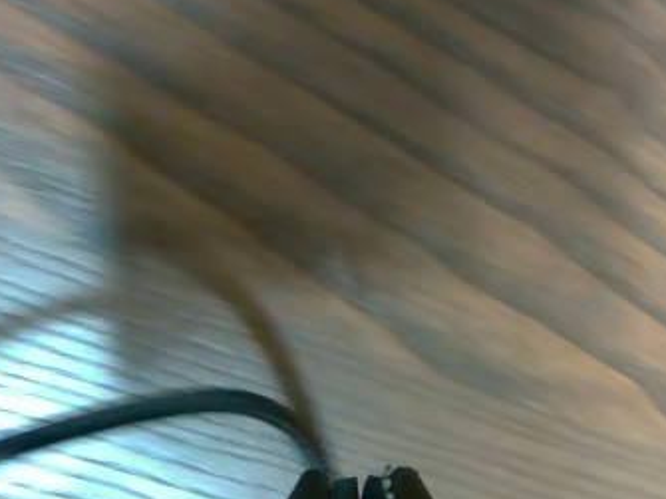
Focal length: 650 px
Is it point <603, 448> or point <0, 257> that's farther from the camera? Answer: Farther: point <603, 448>
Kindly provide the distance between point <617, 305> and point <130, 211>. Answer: approx 10.7 cm
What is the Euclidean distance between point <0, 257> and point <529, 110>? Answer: roughly 10.5 cm
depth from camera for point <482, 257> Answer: Somewhere near 13.5 cm.
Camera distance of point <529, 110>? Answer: Estimated at 13.2 cm.
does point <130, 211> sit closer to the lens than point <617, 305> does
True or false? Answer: true
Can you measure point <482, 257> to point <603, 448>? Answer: The distance is about 5.9 cm.
